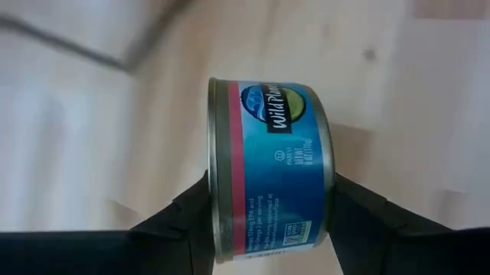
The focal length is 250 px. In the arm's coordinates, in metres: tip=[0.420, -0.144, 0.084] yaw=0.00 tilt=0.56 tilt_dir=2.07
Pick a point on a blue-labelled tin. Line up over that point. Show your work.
Blue-labelled tin: at (269, 172)
Going straight down, the gripper lands at: (270, 183)
Offset right in the image ~ 0.006 m
Offset up in the image ~ 0.004 m
Image right, in the arm's axes = (cos(yaw), sin(yaw)) = (cos(0.00), sin(0.00)) = (1.000, 0.000)
Image up, in the arm's axes = (-sin(yaw), cos(yaw)) = (0.000, 1.000)
Move = offset right * image right + offset up * image up = 0.006 * (1.000, 0.000) + 0.004 * (0.000, 1.000) = (0.006, 0.004) m
Target = tip + move = (0.420, -0.144) + (0.006, 0.004) = (0.426, -0.140) m
Distance to move = sqrt(0.006**2 + 0.004**2) = 0.007 m
Lined up before the move (within 0.02 m)? 0.007 < 0.02, so yes
